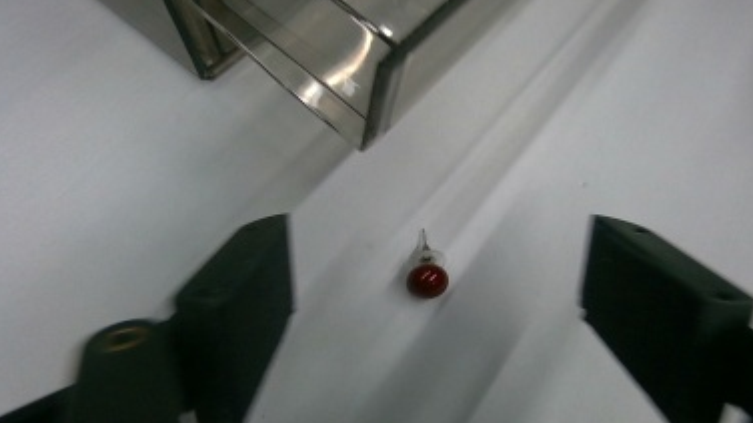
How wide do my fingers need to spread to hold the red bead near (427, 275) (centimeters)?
1.1
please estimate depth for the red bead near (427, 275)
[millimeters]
119
